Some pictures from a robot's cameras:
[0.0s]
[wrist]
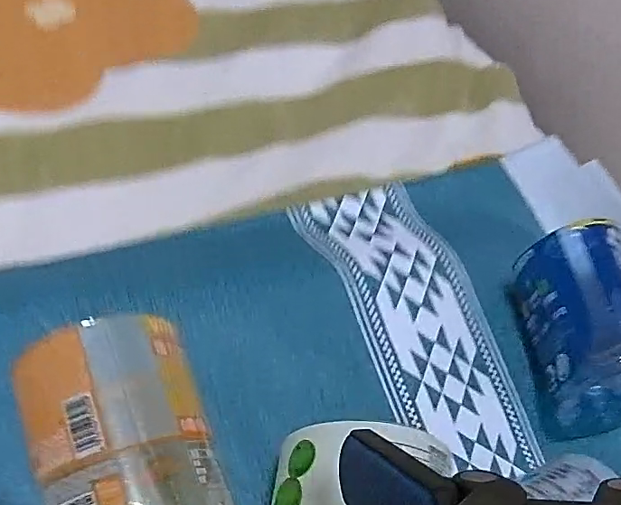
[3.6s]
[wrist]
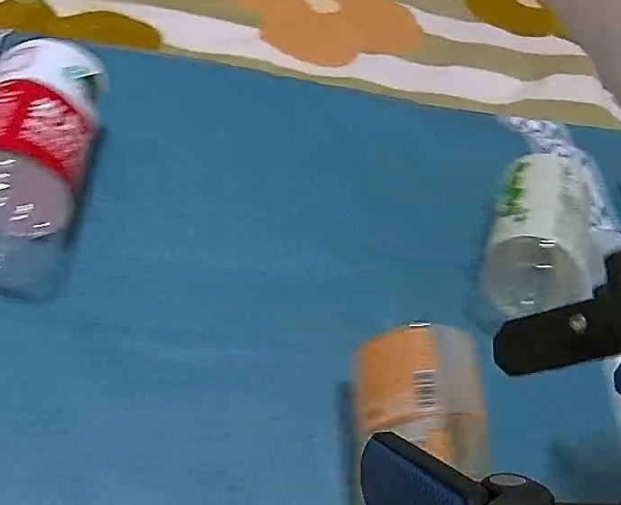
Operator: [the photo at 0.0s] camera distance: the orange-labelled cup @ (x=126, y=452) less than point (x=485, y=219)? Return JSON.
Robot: {"estimate": true}
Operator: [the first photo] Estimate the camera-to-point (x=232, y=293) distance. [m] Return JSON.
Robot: {"estimate_m": 0.284}
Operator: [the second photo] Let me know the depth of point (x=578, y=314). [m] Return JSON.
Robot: {"estimate_m": 0.190}
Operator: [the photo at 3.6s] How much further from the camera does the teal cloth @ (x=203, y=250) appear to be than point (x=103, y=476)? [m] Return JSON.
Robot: {"estimate_m": 0.084}
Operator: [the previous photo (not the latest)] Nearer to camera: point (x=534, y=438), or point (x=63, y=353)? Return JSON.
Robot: {"estimate": "point (x=63, y=353)"}
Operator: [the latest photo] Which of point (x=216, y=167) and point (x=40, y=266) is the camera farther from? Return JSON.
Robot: {"estimate": "point (x=216, y=167)"}
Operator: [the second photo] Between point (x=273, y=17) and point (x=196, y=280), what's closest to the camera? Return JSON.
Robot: {"estimate": "point (x=196, y=280)"}
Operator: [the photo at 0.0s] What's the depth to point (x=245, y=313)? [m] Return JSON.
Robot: {"estimate_m": 0.279}
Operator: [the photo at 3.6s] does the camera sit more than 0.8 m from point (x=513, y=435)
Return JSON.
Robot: {"estimate": false}
